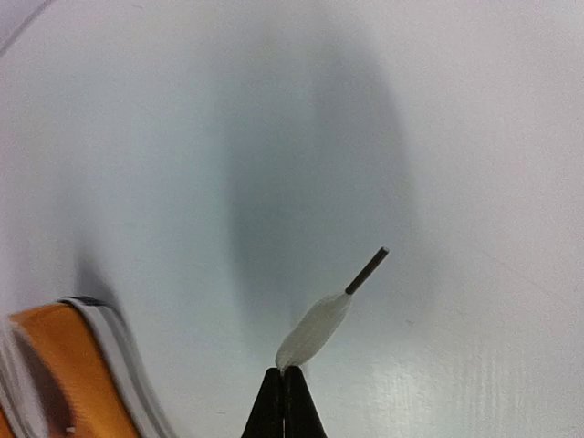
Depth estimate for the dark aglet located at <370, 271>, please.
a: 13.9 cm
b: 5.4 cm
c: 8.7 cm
a
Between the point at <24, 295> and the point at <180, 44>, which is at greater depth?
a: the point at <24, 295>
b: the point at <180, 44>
a
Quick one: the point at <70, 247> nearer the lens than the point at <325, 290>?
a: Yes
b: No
b
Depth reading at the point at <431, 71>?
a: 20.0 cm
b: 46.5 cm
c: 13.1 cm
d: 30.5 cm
c
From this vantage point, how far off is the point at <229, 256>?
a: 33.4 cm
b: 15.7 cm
b
